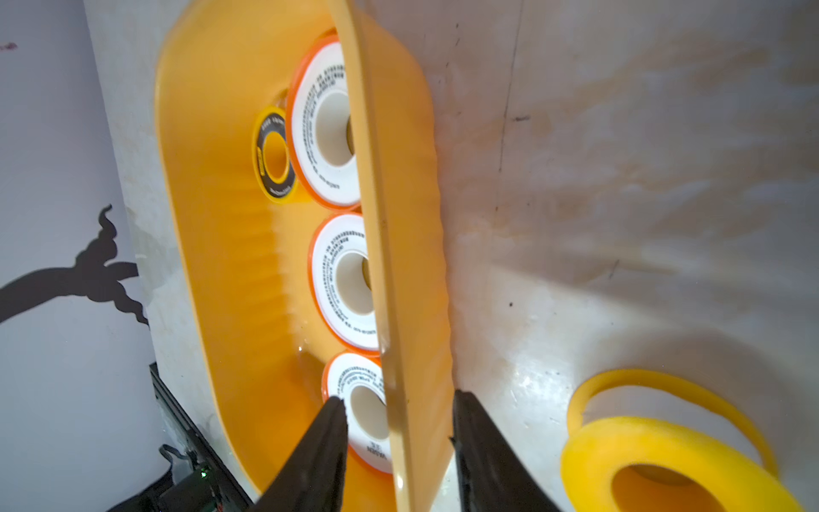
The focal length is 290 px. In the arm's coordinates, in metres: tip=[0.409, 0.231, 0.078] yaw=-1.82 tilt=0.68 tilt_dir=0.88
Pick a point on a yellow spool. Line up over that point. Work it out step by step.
Yellow spool: at (610, 450)
Going straight down, the gripper lands at: (418, 394)
Gap right in the image ≈ 0.057 m
Gap up in the image ≈ -0.009 m
Image right, in the arm's axes = (cos(yaw), sin(yaw)) = (cos(-1.82), sin(-1.82)) = (-0.247, -0.969)
Image up, in the arm's axes = (-sin(yaw), cos(yaw)) = (0.969, -0.247)
Move = gap right × image right + gap up × image up = 0.057 × (-0.247, -0.969) + (-0.009) × (0.969, -0.247) = (-0.023, -0.053) m
Goal = tip + move = (0.409, 0.231) + (-0.023, -0.053) = (0.386, 0.178) m
Length of the move = √((-0.023)² + (-0.053)²) = 0.058 m
Already lined up (within 0.02 m)? 0.058 ≥ 0.02, so no
